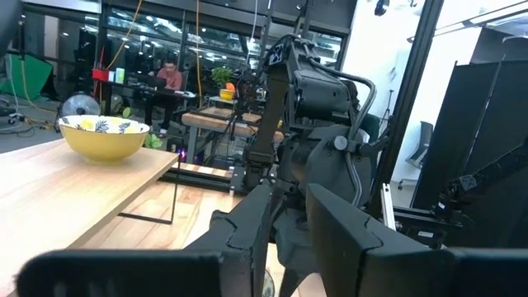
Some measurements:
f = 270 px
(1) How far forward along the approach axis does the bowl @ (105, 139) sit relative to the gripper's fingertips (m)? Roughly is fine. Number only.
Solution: 0.24
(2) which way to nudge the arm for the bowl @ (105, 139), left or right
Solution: left
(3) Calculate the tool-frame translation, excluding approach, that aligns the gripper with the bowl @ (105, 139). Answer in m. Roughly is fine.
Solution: left 0.23, down 0.05
